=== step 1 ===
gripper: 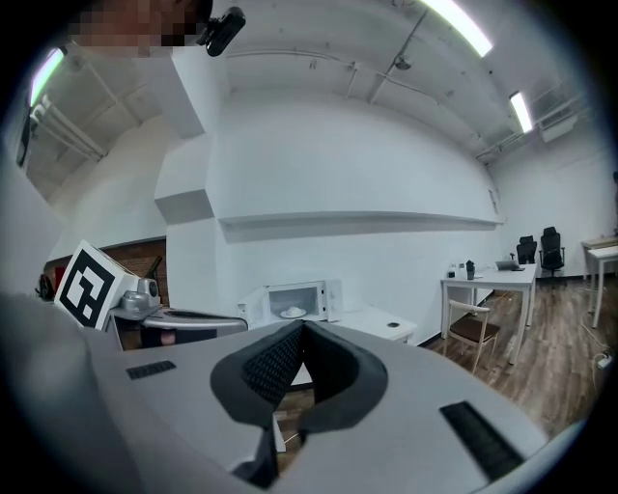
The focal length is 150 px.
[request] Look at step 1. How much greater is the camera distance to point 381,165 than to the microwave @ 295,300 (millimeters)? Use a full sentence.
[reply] The distance from the camera to point 381,165 minus the distance to the microwave @ 295,300 comes out to 159 mm.
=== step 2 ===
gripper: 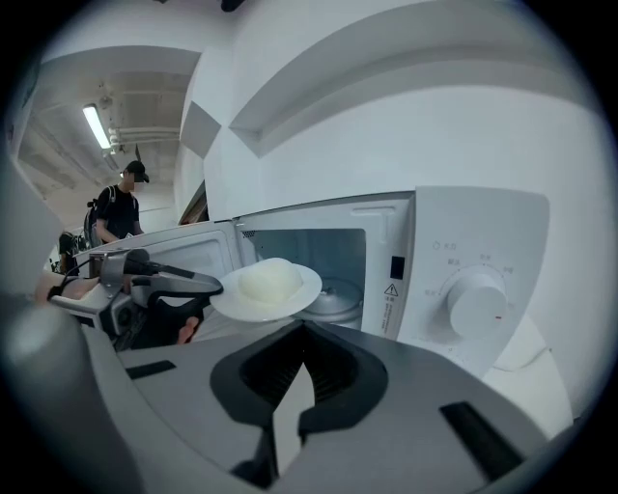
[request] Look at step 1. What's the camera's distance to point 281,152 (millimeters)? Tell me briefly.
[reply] The z-distance from the camera to point 281,152 is 1024 mm.
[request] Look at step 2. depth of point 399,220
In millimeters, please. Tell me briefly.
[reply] Point 399,220 is at a depth of 111 mm.
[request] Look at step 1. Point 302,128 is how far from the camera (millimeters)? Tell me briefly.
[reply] The distance between the lens and point 302,128 is 1092 mm.
